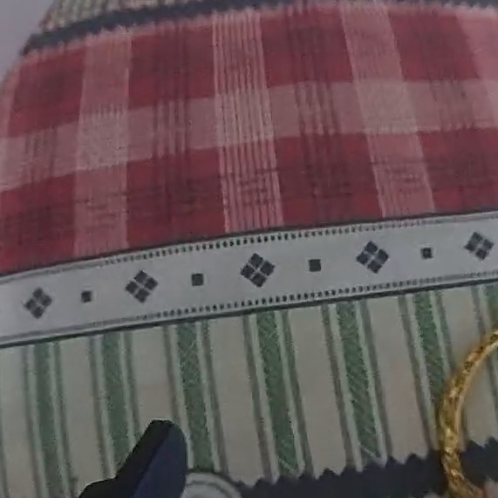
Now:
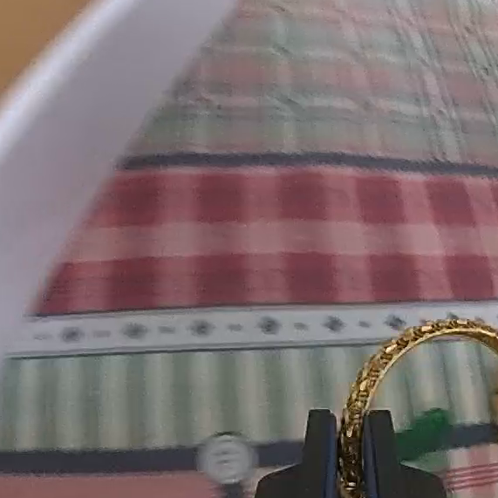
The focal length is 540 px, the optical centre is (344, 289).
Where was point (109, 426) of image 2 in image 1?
[15, 465]
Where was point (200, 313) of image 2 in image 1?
[145, 260]
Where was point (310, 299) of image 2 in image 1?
[328, 215]
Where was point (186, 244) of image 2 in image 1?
[121, 146]
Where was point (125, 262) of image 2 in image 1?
[28, 191]
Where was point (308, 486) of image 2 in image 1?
on the gripper
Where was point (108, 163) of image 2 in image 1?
[0, 46]
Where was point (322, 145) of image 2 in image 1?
out of view
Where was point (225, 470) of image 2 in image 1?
out of view
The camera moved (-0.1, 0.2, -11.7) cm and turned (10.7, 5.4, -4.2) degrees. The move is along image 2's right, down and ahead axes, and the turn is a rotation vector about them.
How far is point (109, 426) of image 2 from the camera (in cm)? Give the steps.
In image 1: (15, 465)
Lens distortion: too large to triangulate
Depth ≈ 22.2 cm
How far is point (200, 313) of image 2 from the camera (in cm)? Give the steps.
In image 1: (145, 260)
Lens distortion: too large to triangulate
Depth ≈ 25.5 cm
